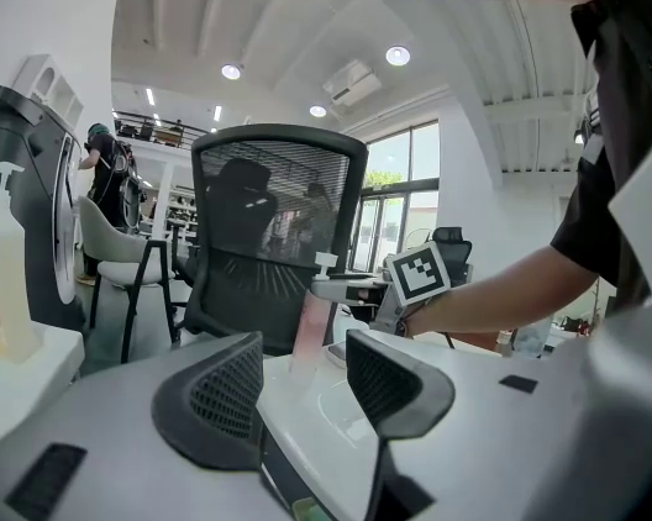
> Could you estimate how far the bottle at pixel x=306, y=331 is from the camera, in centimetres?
31.4
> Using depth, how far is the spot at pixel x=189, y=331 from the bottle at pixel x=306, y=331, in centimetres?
43.3
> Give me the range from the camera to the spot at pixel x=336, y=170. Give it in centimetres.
37.7
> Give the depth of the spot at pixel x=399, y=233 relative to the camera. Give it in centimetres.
469.9
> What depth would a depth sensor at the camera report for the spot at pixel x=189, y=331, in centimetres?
47.9
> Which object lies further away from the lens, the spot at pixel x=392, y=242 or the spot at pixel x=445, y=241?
spot at pixel x=392, y=242
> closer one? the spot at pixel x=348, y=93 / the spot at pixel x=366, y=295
spot at pixel x=366, y=295
